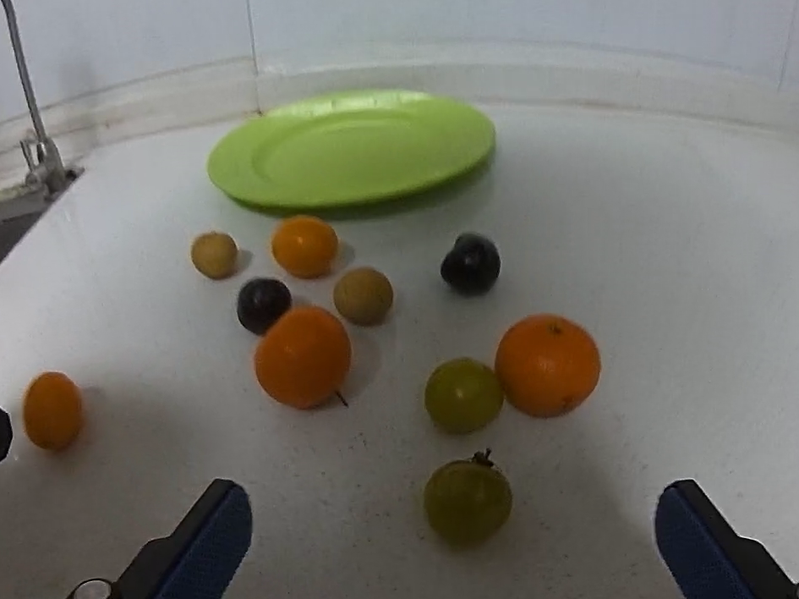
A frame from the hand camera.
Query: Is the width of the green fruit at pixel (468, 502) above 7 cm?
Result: no
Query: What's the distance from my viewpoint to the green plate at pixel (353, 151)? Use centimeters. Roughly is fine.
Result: around 38 cm
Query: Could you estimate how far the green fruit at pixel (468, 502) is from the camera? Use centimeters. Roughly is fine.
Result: around 15 cm
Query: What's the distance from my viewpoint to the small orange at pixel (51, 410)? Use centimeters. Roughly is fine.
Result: around 17 cm
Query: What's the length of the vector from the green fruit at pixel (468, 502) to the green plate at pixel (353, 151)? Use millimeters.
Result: around 305 mm
